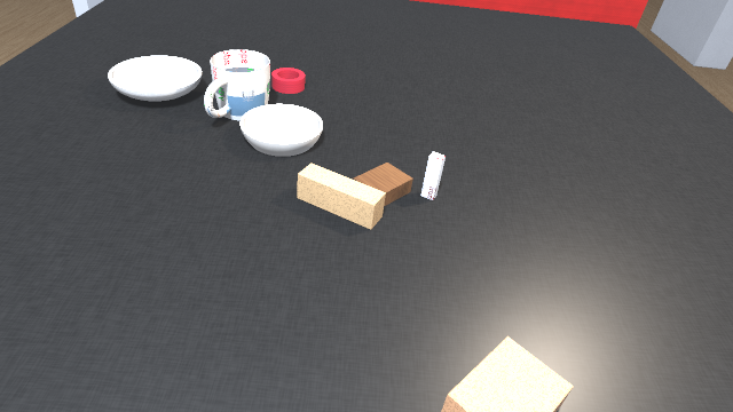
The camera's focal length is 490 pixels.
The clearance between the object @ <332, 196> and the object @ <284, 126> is 5.5 centimetres.
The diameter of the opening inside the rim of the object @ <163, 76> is 10.7 centimetres.
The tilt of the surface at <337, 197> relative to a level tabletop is 89 degrees.
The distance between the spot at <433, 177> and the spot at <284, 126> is 21.5 centimetres.
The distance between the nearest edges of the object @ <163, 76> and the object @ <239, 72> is 2.8 centimetres.
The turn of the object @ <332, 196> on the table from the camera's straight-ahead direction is 66 degrees.
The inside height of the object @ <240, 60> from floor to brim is 6.5 centimetres.
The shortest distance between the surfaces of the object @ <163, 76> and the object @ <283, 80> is 9.6 centimetres.
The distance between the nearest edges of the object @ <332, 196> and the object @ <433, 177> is 6.0 centimetres.
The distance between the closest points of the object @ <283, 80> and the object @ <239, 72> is 3.8 centimetres.
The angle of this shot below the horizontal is 38 degrees.
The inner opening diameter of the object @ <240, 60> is 7.0 centimetres.
